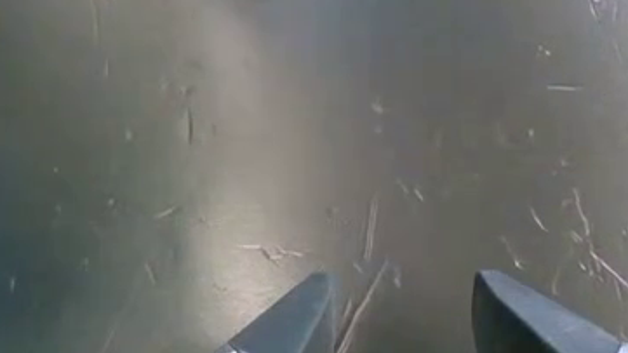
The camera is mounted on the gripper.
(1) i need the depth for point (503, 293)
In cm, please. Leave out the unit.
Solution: 9.1
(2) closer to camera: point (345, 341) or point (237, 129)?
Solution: point (345, 341)
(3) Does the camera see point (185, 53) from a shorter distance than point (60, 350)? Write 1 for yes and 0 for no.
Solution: 0
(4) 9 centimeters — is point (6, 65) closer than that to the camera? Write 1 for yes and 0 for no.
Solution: 0
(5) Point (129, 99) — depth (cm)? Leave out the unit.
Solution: 20.7
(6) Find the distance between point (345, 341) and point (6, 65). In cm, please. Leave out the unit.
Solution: 15.7
